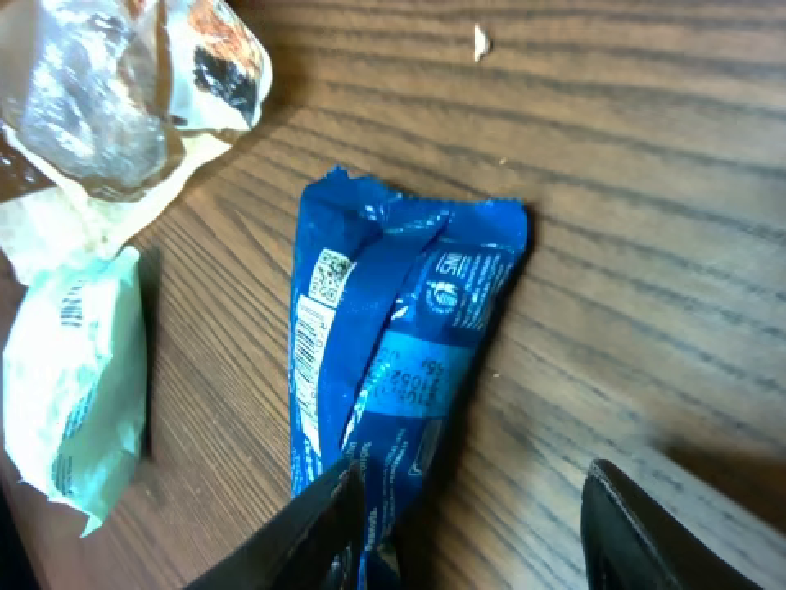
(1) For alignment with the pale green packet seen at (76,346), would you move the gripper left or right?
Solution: left
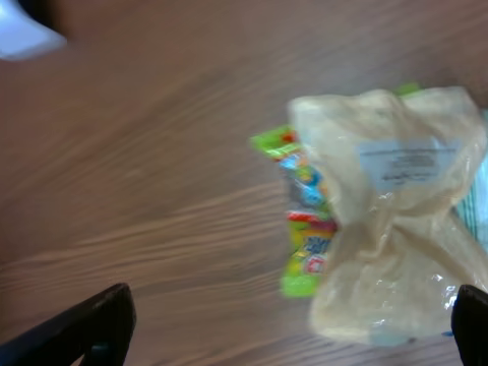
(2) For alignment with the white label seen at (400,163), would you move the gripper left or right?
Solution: right
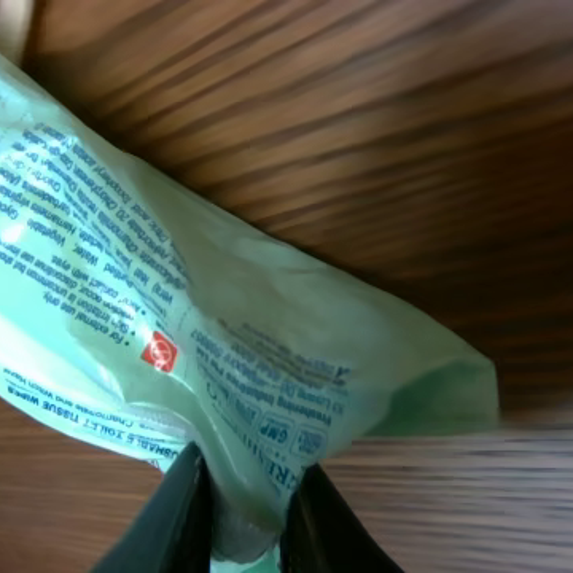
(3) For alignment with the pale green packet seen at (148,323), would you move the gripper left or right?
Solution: left
